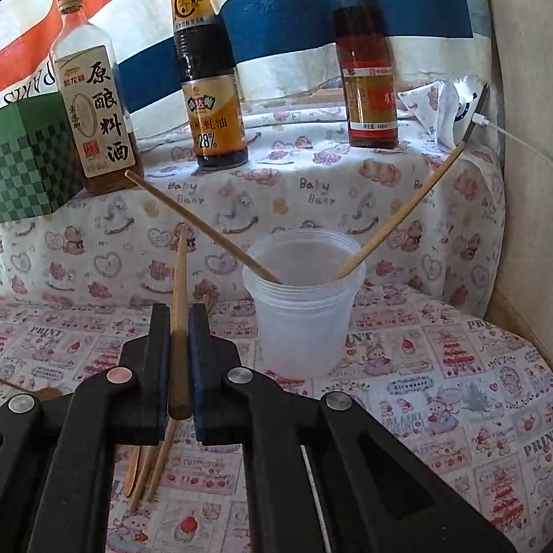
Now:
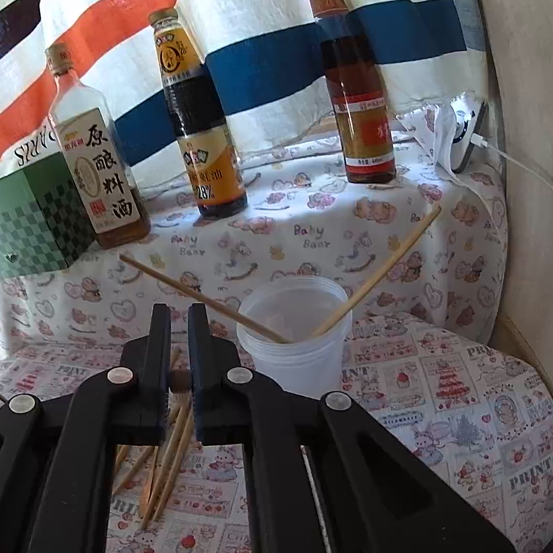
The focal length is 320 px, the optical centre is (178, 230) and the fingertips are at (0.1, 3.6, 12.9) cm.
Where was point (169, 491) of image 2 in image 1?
[162, 466]
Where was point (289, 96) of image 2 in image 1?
[302, 50]
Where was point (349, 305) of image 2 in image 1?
[361, 255]
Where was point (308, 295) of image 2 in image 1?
[315, 248]
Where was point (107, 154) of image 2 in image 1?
[108, 93]
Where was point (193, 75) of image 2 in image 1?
[207, 22]
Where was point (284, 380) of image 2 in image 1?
[293, 336]
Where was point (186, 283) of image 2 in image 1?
[179, 235]
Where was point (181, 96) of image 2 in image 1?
[192, 41]
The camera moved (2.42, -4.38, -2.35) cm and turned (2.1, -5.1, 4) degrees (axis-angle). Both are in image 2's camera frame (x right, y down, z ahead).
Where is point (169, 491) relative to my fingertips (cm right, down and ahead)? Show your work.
In image 1: (162, 466)
Lens distortion: too large to triangulate
Depth: about 20.3 cm
Right of the camera: about -0.7 cm
Down from the camera: about 22.1 cm
Offset = (right, down, depth) - fingertips = (-0.7, 22.1, 20.3) - (0.1, 3.6, 12.9) = (-0.8, 18.5, 7.4) cm
Between the fingers? no
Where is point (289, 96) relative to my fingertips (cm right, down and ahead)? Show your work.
In image 1: (302, 50)
Lens distortion: too large to triangulate
Depth: about 27.2 cm
Right of the camera: about 10.6 cm
Down from the camera: about -12.8 cm
Offset = (right, down, depth) - fingertips = (10.6, -12.8, 27.2) - (0.1, 3.6, 12.9) = (10.5, -16.4, 14.3) cm
Between the fingers? no
